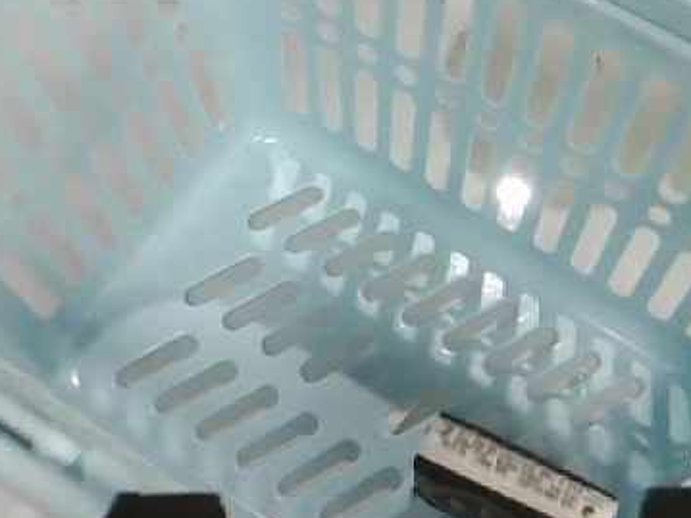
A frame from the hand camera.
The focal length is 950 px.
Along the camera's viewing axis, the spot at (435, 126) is 39.2 cm out.
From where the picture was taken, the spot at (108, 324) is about 42.7 cm away.
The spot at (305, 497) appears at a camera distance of 39.2 cm.
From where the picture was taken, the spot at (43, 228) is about 37.9 cm away.
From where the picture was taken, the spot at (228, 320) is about 42.8 cm away.
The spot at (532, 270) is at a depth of 42.5 cm.
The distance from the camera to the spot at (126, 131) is 39.3 cm.
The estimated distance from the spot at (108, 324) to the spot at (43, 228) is 6.4 cm.
